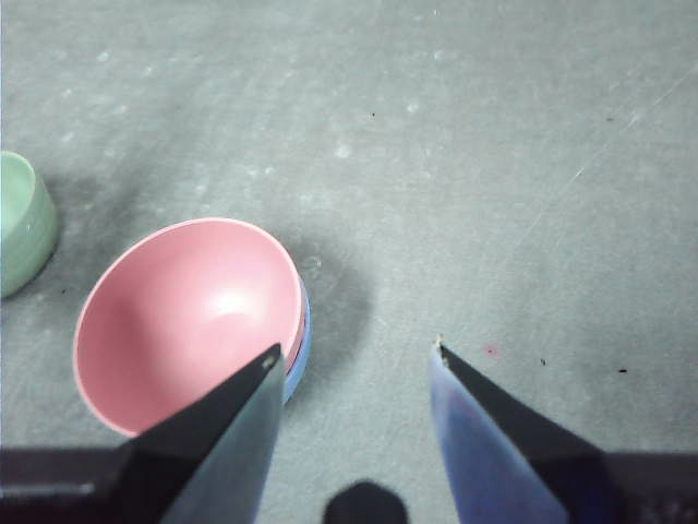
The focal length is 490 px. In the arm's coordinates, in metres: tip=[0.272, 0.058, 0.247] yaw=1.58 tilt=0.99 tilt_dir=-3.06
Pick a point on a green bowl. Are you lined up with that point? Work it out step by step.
Green bowl: at (29, 221)
Where the gripper would land if it went straight down: (386, 484)
Gap right in the image ≈ -0.278 m
Gap up in the image ≈ 0.194 m
Image right, in the arm's axes = (cos(yaw), sin(yaw)) = (cos(1.58), sin(1.58)) = (-0.009, 1.000)
Image up, in the arm's axes = (-sin(yaw), cos(yaw)) = (-1.000, -0.009)
Move = gap right * image right + gap up * image up = -0.278 * (-0.009, 1.000) + 0.194 * (-1.000, -0.009) = (-0.191, -0.280) m
New position = tip + move = (0.272, 0.058) + (-0.191, -0.280) = (0.081, -0.222) m
Length of the move = sqrt((-0.191)^2 + (-0.280)^2) = 0.339 m
Lined up (within 0.02 m)? 0.339 >= 0.02, so no
